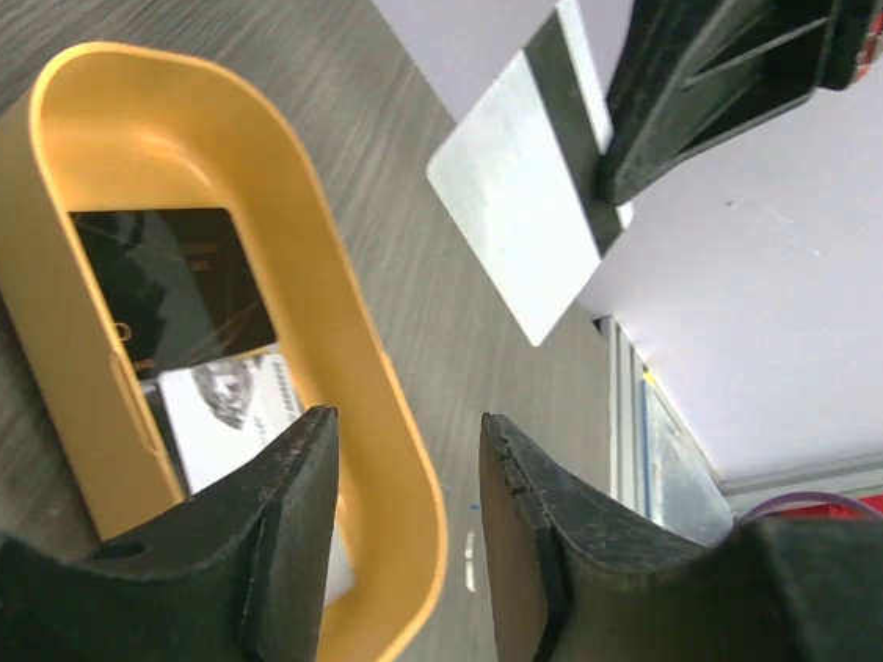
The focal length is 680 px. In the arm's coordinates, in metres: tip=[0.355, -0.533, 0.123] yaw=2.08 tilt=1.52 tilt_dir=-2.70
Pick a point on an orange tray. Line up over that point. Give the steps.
Orange tray: pixel (137, 130)
Where the gripper would land: (161, 517)
Error right in the image ≈ -0.049 m
Error up in the image ≈ 0.112 m
Image right, in the arm's axes = (cos(yaw), sin(yaw)) = (cos(2.08), sin(2.08)) = (-0.487, 0.873)
Image up, in the arm's axes = (-sin(yaw), cos(yaw)) = (-0.873, -0.487)
Move = error right × image right + error up × image up = -0.049 × (-0.487, 0.873) + 0.112 × (-0.873, -0.487) = (-0.074, -0.097) m
Goal = tip + move = (0.355, -0.533) + (-0.074, -0.097) = (0.281, -0.630) m
Length of the move = √((-0.074)² + (-0.097)²) = 0.122 m
Lined up before the move (within 0.02 m)? 0.122 ≥ 0.02, so no
